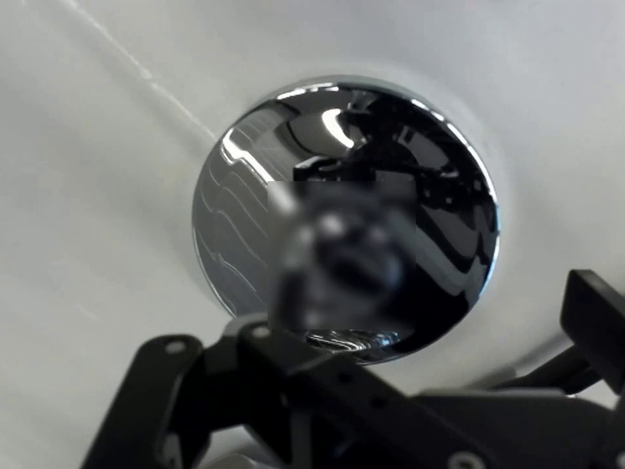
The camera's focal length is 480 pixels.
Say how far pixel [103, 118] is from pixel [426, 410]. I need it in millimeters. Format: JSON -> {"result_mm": 181}
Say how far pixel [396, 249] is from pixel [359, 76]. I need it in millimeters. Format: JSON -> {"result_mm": 71}
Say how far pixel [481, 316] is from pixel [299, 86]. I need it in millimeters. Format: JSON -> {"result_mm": 134}
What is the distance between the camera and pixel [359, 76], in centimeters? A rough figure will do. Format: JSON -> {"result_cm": 18}
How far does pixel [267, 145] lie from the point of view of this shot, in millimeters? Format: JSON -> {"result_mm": 192}
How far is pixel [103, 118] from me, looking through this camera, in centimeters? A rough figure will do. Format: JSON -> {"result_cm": 20}
